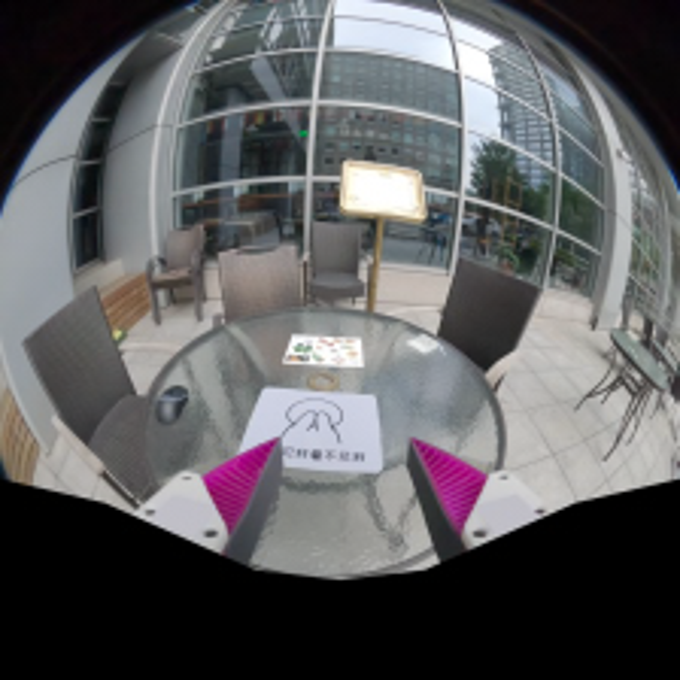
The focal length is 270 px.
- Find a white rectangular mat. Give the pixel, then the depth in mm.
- (329, 435), 493 millimeters
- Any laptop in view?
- No
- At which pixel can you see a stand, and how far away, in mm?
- (380, 195), 1155 millimeters
